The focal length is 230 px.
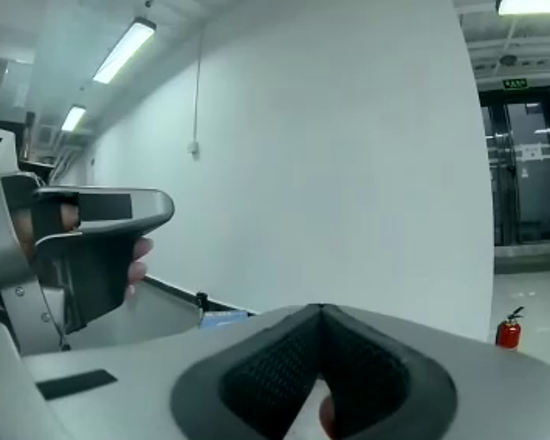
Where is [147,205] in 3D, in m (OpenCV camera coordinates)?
(-0.107, -0.010, 0.195)

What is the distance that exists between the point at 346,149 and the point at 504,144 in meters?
3.001

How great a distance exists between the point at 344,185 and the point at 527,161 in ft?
10.524

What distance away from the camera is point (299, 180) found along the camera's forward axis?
125.0 cm

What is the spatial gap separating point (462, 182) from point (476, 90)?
0.428m

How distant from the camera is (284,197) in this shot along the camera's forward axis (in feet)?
4.335

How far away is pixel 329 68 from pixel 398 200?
79.6 cm

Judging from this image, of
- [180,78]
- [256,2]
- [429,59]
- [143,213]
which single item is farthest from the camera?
[180,78]

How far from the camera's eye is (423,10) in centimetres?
73.1

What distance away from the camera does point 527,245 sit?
2.010 meters

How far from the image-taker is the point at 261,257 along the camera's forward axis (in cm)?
147.2

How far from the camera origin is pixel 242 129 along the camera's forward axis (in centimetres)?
147.0

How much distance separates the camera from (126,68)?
238.5 centimetres

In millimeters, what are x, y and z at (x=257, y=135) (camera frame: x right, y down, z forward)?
(-117, -512, 1397)

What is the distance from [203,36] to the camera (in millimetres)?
1720

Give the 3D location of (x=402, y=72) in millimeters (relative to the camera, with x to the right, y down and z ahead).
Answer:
(574, -698, 857)

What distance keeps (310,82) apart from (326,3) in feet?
1.799

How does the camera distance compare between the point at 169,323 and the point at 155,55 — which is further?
the point at 155,55

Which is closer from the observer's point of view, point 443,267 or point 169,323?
point 443,267

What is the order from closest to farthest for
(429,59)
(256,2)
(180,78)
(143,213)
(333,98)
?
(143,213) → (429,59) → (333,98) → (256,2) → (180,78)

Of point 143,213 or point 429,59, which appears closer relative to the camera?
point 143,213

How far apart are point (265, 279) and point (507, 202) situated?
328.9 centimetres

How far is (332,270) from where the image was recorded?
1.192 meters
